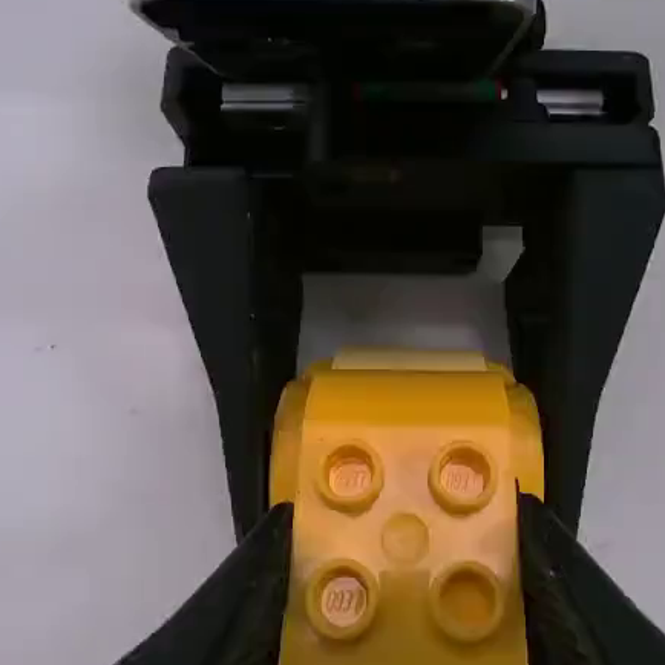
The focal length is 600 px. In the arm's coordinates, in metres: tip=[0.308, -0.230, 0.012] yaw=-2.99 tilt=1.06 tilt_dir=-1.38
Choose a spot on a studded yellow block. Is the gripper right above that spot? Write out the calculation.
Studded yellow block: at (402, 452)
Where the gripper would land: (406, 530)
Offset right in the image ≈ 0.000 m
Offset up in the image ≈ 0.008 m
Image right, in the arm's axes = (cos(yaw), sin(yaw)) = (cos(-2.99), sin(-2.99)) = (-0.989, -0.151)
Image up, in the arm's axes = (-sin(yaw), cos(yaw)) = (0.151, -0.989)
Move = offset right × image right + offset up × image up = 0.000 × (-0.989, -0.151) + 0.008 × (0.151, -0.989) = (0.001, -0.008) m
Goal = tip + move = (0.308, -0.230) + (0.001, -0.008) = (0.309, -0.238) m
Distance to move = √(0.001² + (-0.008)²) = 0.008 m
Lined up (within 0.02 m)? 0.008 < 0.02, so yes
